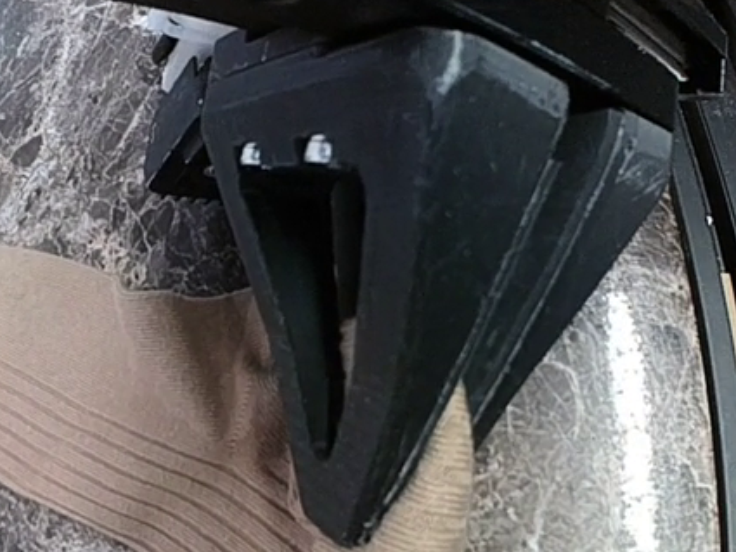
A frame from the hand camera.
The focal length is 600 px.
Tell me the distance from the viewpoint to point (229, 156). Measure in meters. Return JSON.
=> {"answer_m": 0.10}
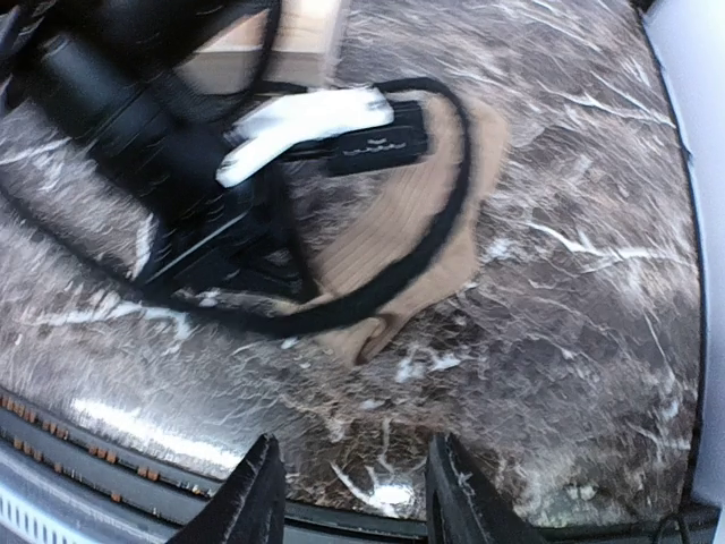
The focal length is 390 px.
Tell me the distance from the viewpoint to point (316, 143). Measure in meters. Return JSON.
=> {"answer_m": 0.17}
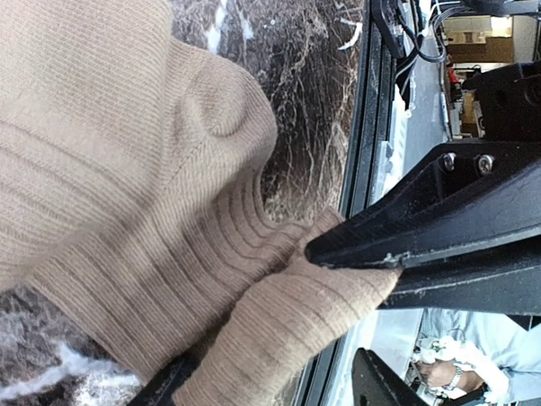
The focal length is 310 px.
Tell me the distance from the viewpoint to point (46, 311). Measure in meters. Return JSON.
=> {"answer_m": 0.06}
